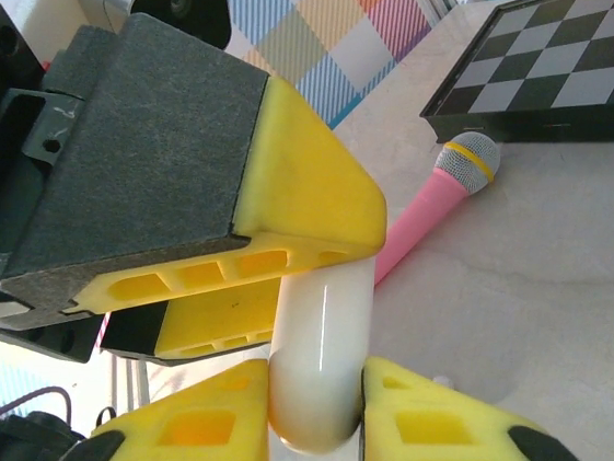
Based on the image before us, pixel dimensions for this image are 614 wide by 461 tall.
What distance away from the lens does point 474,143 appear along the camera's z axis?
1.187 ft

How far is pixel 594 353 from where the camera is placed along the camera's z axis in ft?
0.833

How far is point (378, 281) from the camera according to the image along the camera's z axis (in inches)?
15.69

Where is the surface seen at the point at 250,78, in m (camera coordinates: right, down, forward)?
(-0.011, -0.029, 0.081)

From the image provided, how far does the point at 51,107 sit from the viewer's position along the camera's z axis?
86 mm

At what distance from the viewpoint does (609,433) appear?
22.8 cm

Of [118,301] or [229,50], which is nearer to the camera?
[118,301]

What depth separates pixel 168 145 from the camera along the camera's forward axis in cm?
7.3

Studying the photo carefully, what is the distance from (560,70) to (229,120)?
1.255 feet

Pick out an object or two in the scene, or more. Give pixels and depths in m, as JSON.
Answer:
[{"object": "pink microphone", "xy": [433, 204], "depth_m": 0.377}, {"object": "checkerboard", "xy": [553, 56], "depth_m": 0.378}]

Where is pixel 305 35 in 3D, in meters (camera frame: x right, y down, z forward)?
(-0.002, -0.303, 0.659)

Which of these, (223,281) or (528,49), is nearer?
(223,281)

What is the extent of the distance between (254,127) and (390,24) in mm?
721

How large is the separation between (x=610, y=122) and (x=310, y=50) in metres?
0.463

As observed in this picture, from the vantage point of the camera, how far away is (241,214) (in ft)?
0.234

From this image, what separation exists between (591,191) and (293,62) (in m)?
0.479

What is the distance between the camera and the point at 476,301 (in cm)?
32.5

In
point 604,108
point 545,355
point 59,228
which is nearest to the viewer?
point 59,228
